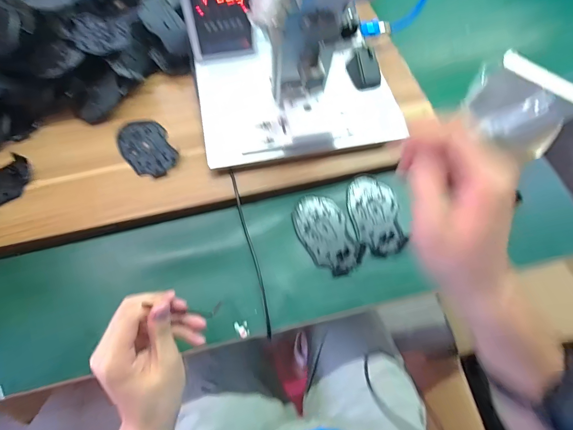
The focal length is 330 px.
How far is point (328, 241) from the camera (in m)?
0.466
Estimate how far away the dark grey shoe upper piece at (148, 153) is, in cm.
51.0
